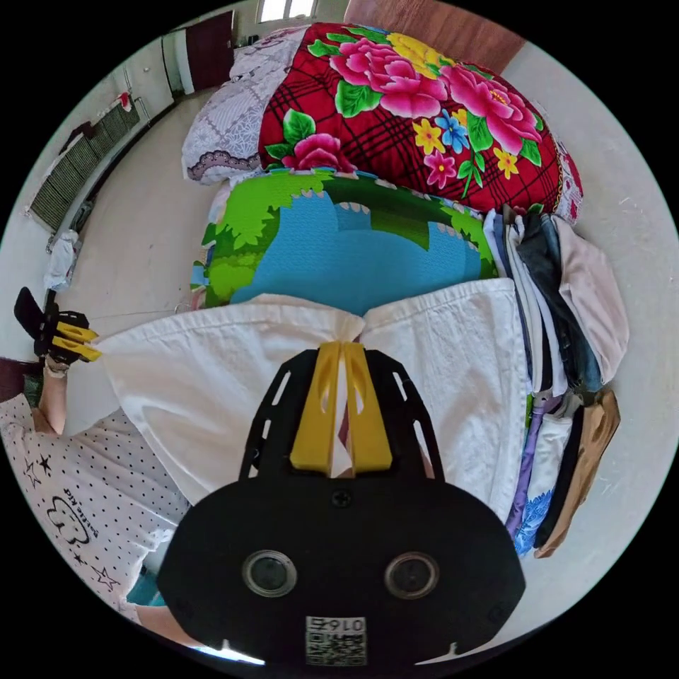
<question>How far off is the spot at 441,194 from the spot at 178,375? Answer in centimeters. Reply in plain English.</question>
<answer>That's roughly 66.8 cm.</answer>
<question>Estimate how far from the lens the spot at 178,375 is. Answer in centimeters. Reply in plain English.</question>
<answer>Around 26.5 cm.</answer>
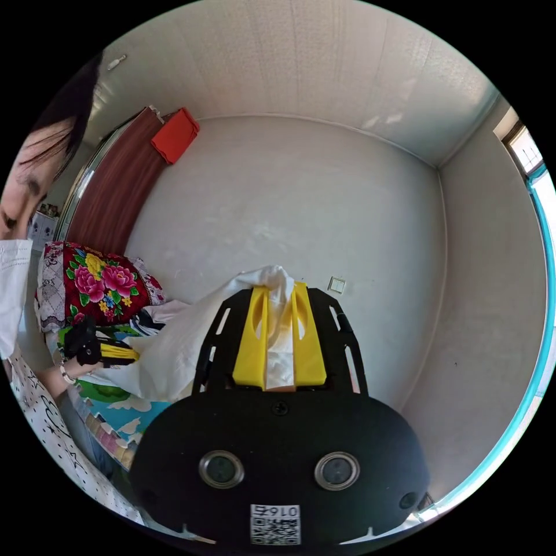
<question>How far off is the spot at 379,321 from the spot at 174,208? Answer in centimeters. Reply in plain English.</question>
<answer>That's roughly 255.3 cm.</answer>
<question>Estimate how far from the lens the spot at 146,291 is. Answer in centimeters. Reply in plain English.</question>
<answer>Around 121.9 cm.</answer>
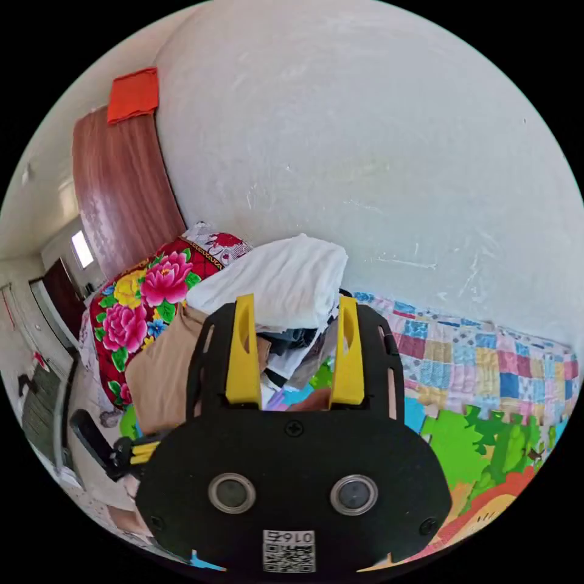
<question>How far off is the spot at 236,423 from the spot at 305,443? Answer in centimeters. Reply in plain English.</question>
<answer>That's roughly 2.3 cm.</answer>
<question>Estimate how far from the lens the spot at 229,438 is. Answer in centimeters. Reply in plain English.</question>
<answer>Around 4.1 cm.</answer>
